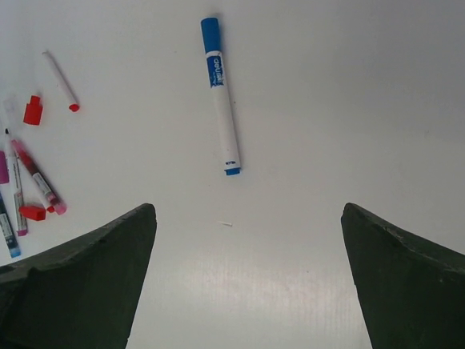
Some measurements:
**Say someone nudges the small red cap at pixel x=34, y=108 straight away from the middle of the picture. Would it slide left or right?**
Left.

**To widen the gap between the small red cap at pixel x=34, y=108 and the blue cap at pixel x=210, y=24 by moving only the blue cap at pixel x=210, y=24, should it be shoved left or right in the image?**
Right.

